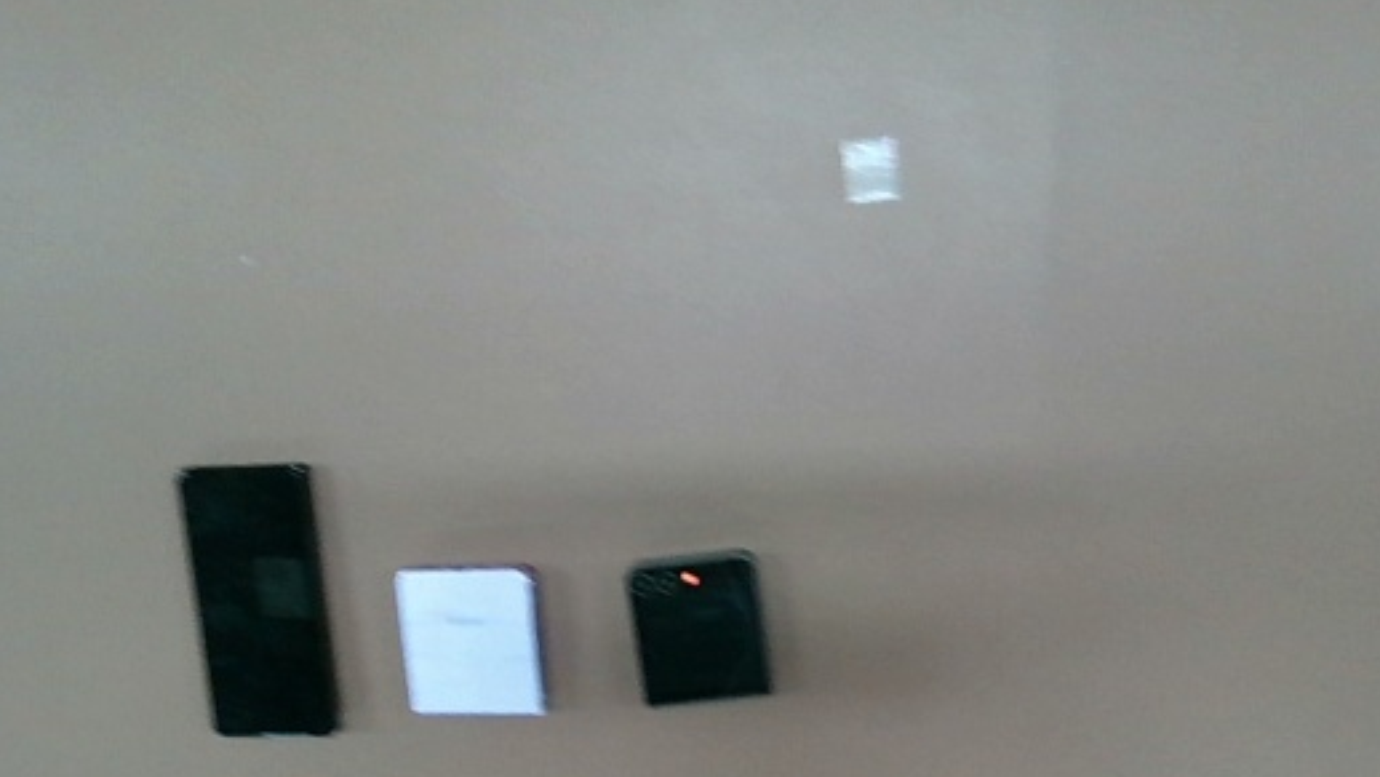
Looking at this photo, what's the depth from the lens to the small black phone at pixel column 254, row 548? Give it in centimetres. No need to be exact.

56 centimetres

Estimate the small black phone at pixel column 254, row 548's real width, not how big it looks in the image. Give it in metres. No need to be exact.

0.07 metres

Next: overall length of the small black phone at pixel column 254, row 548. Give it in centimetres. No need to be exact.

15 centimetres

